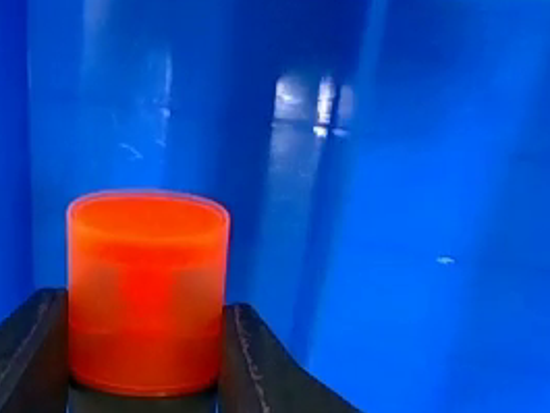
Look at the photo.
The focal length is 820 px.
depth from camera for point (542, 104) Approx. 0.207 m.
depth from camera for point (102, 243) Approx. 0.124 m.
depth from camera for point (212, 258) Approx. 0.130 m.
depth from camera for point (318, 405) Approx. 0.094 m.
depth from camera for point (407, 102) Approx. 0.208 m.
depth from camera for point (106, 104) Approx. 0.210 m.
